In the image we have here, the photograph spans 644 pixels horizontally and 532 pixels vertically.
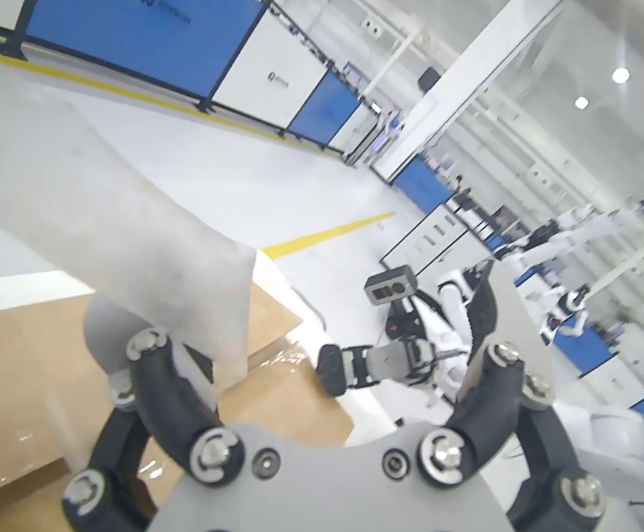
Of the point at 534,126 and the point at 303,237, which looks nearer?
the point at 303,237

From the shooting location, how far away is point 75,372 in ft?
0.666

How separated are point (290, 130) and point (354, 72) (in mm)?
3121

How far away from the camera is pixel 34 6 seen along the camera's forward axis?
1.460m

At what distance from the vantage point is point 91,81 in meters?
1.866

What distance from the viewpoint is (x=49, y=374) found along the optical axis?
0.193m

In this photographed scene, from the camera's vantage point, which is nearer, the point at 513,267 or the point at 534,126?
the point at 513,267

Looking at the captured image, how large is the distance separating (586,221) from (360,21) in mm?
6264

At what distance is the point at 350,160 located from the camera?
224.05 inches

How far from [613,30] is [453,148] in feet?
11.094

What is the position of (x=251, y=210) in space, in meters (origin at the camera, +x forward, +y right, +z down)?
(2.187, -0.495, -0.394)

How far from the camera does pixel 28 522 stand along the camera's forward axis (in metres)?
0.144

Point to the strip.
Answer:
(103,217)

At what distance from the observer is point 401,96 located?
6.312m

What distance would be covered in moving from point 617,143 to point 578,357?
4246 mm

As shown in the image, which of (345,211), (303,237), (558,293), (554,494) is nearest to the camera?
(554,494)

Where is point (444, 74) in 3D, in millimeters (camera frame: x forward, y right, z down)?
(5568, 2351, -3665)

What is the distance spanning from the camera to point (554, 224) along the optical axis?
5.940 feet
